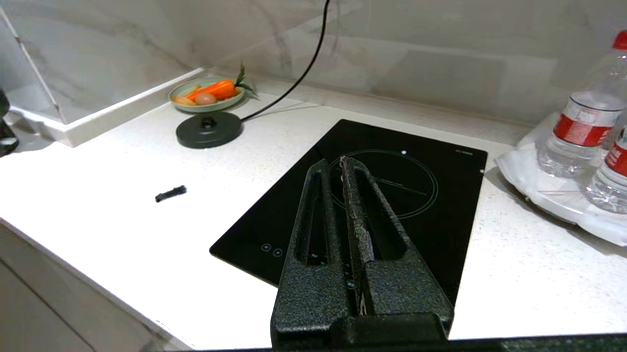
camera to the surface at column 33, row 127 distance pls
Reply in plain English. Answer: Roughly 66.0 centimetres.
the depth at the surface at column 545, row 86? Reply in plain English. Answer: Estimated at 53.2 centimetres.
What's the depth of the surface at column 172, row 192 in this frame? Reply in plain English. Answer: Estimated at 51.8 centimetres.
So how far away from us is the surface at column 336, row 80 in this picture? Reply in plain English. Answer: The camera is 72.2 centimetres from the surface at column 336, row 80.
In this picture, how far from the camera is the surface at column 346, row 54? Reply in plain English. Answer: 67.6 centimetres, roughly.
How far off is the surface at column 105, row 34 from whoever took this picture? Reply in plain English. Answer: Its depth is about 64.7 centimetres.
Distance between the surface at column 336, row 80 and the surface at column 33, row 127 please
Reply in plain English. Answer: About 65.4 centimetres, straight-line.
